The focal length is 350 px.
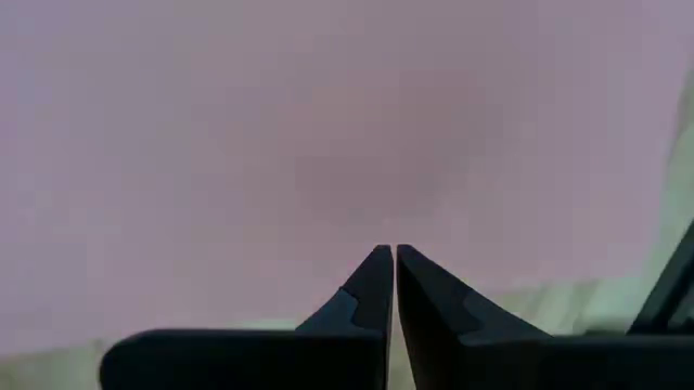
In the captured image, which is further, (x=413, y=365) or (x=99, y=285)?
(x=99, y=285)

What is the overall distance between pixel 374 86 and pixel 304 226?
56 millimetres

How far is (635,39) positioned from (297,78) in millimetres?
107

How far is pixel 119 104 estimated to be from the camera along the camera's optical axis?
10.9 cm

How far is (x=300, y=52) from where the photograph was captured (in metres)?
0.11

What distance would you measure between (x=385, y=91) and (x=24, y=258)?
0.15m

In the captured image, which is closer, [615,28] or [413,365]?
[413,365]

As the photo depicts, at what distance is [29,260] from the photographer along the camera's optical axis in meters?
0.14

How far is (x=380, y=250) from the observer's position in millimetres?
97

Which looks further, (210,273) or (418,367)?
(210,273)

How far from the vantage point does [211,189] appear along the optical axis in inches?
4.85

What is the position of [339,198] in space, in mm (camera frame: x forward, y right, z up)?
(127, -4, 0)

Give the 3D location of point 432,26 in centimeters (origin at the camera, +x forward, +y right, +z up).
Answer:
(10.7, 2.5, 5.3)

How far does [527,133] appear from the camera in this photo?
12.1cm

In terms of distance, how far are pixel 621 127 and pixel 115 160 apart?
0.17 metres

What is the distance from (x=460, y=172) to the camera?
0.417 ft

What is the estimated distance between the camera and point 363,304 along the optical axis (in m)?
0.07
